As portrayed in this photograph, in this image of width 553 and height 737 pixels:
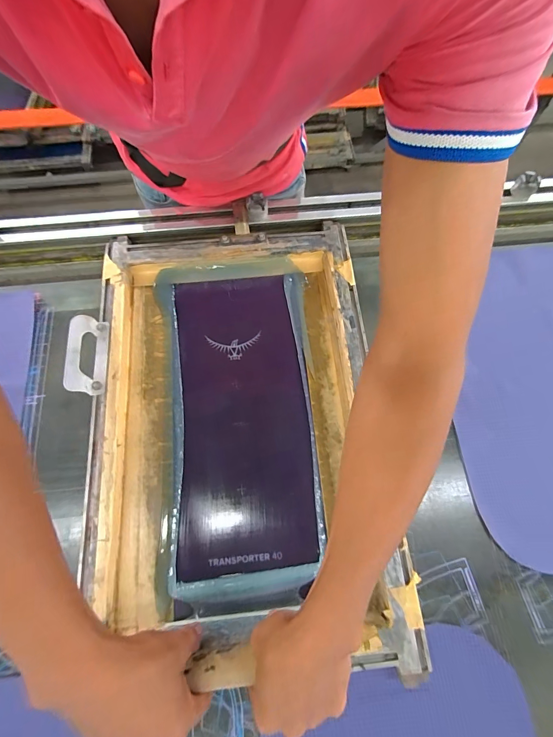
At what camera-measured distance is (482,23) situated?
0.505 feet

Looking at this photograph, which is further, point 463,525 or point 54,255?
point 54,255

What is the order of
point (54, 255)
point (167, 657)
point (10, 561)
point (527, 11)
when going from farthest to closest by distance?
point (54, 255), point (167, 657), point (10, 561), point (527, 11)

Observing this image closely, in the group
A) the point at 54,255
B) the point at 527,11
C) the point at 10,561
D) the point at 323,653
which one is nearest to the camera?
the point at 527,11

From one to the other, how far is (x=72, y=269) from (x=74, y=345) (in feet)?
0.700

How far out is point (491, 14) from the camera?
0.151 m

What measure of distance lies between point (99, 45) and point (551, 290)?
697mm

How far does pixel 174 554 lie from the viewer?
42.8 cm

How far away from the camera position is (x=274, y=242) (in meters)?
0.564

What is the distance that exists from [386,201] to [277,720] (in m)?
0.403

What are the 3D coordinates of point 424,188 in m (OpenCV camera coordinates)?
(0.090, -0.109, 0.198)

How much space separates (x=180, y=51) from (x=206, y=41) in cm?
1.6

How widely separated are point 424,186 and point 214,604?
0.492m

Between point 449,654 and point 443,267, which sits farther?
point 449,654

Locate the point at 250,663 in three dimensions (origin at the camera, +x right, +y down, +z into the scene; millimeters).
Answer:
(-23, 268, 291)

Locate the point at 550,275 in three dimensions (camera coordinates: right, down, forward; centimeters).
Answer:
(48.4, -16.4, 57.3)

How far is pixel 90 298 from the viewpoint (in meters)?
0.562

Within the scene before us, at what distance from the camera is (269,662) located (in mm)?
258

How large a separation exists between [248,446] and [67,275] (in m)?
0.462

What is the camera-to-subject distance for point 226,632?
0.344m

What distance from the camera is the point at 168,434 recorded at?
482mm

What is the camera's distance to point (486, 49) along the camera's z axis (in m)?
0.159

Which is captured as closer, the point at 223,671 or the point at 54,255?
the point at 223,671
